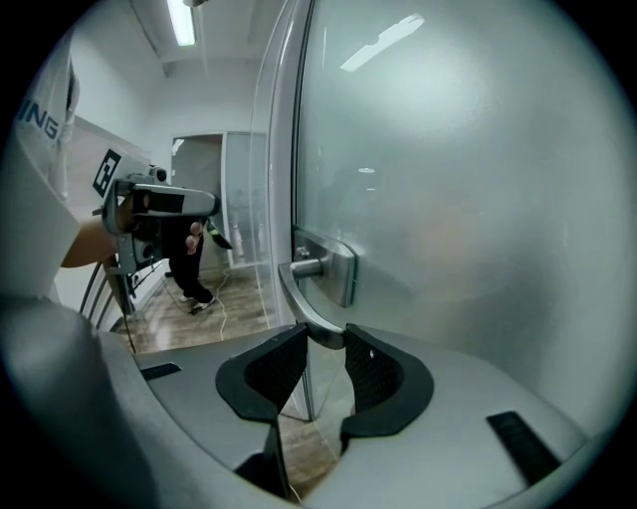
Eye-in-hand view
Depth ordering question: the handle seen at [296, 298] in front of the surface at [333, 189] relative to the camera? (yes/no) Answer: Yes.
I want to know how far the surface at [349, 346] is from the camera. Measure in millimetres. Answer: Approximately 91 mm.
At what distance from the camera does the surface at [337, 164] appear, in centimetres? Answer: Roughly 15.9 cm.
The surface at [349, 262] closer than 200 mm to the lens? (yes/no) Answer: Yes.
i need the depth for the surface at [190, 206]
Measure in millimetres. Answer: I'd estimate 127 mm.
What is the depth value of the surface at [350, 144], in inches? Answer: About 5.3 in.
